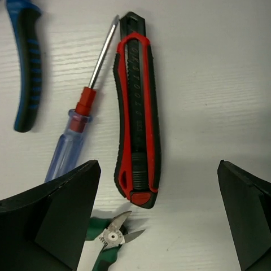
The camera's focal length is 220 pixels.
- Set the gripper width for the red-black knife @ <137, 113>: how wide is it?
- ~0.031 meters
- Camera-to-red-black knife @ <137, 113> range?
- ~0.179 meters
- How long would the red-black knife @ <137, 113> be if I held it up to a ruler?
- ~0.156 meters
